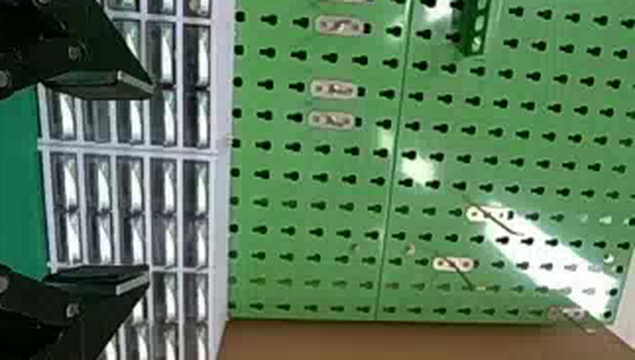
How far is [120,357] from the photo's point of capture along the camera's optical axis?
2.232 feet

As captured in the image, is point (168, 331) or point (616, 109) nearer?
point (168, 331)

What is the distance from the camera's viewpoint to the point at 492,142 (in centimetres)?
80.9

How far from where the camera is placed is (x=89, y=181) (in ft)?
2.031

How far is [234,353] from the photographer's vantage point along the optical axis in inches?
31.02

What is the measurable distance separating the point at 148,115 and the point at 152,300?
28.1cm

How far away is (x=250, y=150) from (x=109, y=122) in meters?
0.255

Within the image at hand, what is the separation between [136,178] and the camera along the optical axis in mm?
610

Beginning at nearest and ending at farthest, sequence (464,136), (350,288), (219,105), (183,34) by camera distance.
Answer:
1. (183,34)
2. (219,105)
3. (464,136)
4. (350,288)

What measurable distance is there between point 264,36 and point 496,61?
42.4cm

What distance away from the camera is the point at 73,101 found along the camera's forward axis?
0.588m

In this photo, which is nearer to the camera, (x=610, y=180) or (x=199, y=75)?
(x=199, y=75)

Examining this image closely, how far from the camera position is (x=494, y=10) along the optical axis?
0.671 meters

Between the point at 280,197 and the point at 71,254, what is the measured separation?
1.156ft

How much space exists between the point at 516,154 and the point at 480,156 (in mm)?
72

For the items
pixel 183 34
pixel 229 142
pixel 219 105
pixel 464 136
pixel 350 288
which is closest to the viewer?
pixel 183 34

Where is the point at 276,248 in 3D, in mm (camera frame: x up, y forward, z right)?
(-136, 840, -81)

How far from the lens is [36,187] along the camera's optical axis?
609 millimetres

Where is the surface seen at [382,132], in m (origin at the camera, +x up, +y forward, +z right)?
(0.088, 0.793, 0.122)

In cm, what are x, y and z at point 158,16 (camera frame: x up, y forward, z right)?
(21.6, 56.7, -21.0)

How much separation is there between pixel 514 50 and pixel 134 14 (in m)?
0.636

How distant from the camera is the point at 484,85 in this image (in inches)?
30.76

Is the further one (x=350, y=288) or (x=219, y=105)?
(x=350, y=288)
